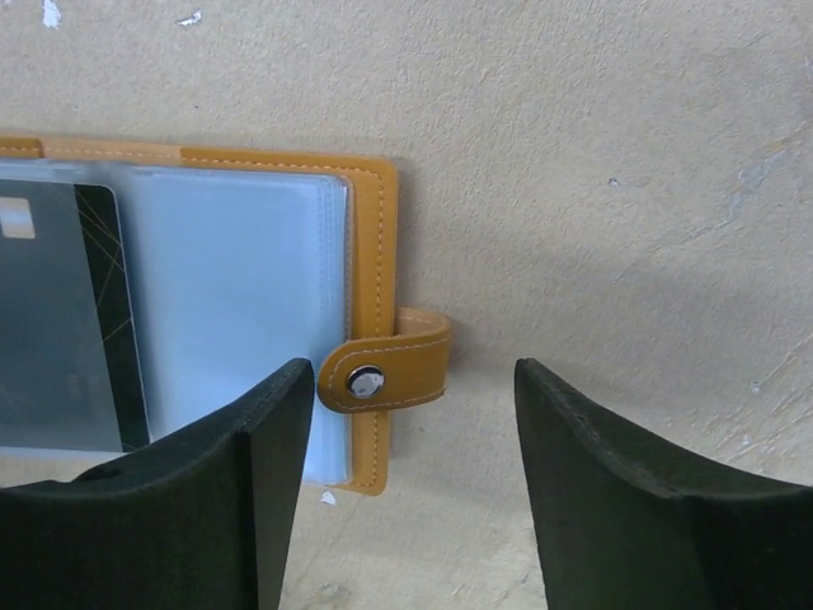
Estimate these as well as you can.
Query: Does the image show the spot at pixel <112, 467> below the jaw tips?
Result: yes
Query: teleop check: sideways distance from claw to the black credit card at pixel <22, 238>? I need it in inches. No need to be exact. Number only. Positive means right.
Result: -4
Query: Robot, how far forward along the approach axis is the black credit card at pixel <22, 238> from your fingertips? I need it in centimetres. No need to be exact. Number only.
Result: 3
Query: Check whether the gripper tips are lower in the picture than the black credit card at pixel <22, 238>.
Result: yes
